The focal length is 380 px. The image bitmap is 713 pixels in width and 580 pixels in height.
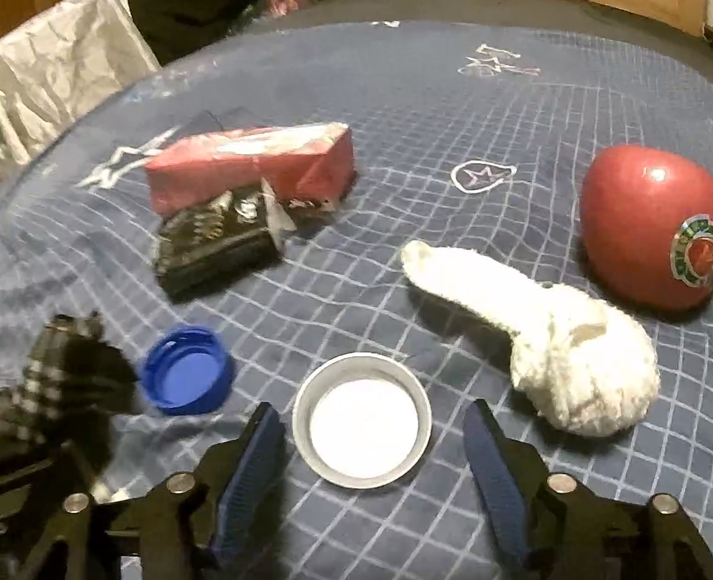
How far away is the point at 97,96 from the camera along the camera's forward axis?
100.0 cm

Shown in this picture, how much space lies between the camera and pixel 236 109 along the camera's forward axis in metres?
0.406

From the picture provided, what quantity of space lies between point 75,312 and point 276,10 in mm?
1697

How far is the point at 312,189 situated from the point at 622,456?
7.54 inches

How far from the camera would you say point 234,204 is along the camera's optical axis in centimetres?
19.3

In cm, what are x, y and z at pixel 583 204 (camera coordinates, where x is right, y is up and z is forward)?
(10.5, 4.1, 15.1)

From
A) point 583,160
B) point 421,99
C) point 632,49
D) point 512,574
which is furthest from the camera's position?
point 632,49

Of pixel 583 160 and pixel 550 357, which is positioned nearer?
pixel 550 357

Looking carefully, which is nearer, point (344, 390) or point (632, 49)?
point (344, 390)

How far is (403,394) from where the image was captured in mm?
126

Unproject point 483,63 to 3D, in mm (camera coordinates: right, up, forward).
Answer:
(160, 295, 409)

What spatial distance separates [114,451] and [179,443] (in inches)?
1.38

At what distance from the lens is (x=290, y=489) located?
11.3 centimetres

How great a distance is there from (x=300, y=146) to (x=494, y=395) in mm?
160

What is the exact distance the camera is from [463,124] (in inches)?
11.17

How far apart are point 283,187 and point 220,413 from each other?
124mm

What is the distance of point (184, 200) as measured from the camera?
8.78 inches

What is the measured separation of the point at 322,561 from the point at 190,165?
217 mm

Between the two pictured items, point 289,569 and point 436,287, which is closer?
point 289,569

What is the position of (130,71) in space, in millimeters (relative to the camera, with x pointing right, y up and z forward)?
(-867, 839, 1082)

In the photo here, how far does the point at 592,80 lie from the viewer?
34.5 cm

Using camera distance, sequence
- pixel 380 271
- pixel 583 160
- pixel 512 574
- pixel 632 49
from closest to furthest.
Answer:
pixel 512 574 → pixel 380 271 → pixel 583 160 → pixel 632 49

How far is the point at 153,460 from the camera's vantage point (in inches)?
4.87
